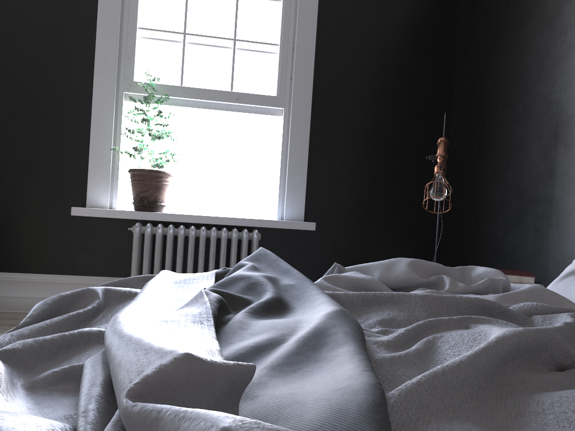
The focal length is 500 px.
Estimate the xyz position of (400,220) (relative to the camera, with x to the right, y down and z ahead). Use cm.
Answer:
(107, -5, 470)

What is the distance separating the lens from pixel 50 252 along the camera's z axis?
13.8 feet

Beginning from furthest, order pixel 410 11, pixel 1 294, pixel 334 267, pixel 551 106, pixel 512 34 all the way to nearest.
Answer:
pixel 410 11, pixel 1 294, pixel 512 34, pixel 551 106, pixel 334 267

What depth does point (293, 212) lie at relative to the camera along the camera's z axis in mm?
4396

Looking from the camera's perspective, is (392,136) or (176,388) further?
(392,136)

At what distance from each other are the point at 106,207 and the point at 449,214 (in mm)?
3076

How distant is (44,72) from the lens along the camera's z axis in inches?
164

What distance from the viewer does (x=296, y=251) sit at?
4555 mm

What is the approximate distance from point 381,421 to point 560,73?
3.45m

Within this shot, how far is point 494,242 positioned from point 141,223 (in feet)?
9.61

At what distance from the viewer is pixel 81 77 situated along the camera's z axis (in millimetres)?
4216

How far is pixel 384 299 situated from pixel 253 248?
273 centimetres

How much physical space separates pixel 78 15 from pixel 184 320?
4.07 metres

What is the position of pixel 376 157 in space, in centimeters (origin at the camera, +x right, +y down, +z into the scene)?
(83, -64, 465)

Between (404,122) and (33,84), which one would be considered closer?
(33,84)

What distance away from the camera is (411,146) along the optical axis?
4.70 m

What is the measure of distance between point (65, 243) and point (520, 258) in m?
3.62

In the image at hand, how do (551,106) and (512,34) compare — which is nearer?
(551,106)

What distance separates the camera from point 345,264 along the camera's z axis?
463 cm

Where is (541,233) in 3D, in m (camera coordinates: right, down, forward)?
(1.72, 0.05, 3.38)

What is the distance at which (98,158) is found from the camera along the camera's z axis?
162 inches

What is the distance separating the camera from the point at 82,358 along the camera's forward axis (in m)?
0.87

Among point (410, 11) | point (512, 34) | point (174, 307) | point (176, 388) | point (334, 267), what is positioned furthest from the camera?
point (410, 11)
